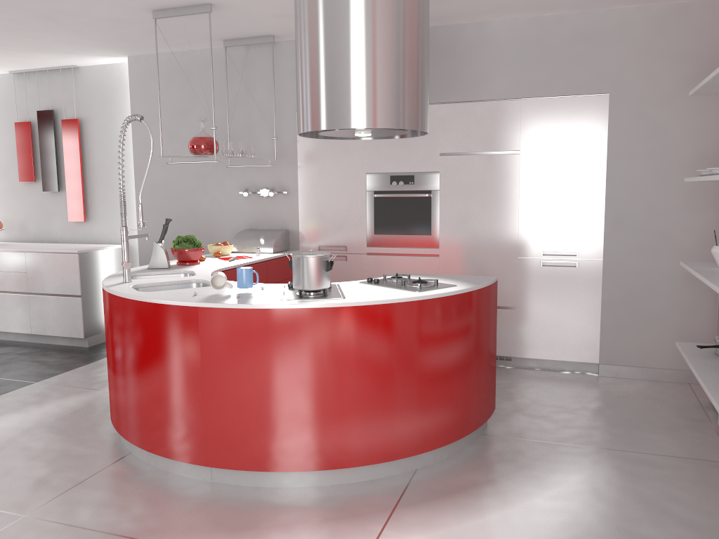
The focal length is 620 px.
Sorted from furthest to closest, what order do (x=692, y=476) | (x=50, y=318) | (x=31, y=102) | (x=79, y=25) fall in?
(x=31, y=102)
(x=50, y=318)
(x=79, y=25)
(x=692, y=476)

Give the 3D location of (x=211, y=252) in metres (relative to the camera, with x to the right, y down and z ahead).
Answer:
(-1.16, -0.13, 4.87)

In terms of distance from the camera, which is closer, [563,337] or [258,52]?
[563,337]

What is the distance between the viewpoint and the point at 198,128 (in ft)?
17.9

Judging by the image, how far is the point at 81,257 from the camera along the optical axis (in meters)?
5.50

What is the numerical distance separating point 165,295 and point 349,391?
40.2 inches

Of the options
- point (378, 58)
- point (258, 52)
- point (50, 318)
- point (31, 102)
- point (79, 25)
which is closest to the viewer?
point (378, 58)

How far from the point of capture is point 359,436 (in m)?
2.90

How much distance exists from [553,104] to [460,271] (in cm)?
140

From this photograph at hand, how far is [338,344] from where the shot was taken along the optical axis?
2.82m

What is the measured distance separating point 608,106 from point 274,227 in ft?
9.08

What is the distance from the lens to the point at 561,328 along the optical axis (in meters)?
4.66

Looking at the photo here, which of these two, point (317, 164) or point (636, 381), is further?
point (317, 164)

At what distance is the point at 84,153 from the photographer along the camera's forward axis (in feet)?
20.2

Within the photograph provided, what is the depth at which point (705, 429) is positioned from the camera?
355cm

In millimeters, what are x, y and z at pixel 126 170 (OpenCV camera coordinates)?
(-2252, -951, 6006)

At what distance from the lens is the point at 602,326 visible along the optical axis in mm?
4558

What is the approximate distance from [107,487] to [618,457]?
254 centimetres

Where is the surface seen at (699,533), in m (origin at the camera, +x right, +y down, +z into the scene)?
(1.36, 1.06, 2.49)

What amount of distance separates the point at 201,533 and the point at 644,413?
2.73m

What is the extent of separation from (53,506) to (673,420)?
337 centimetres

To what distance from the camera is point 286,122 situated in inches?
204

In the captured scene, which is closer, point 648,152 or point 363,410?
point 363,410
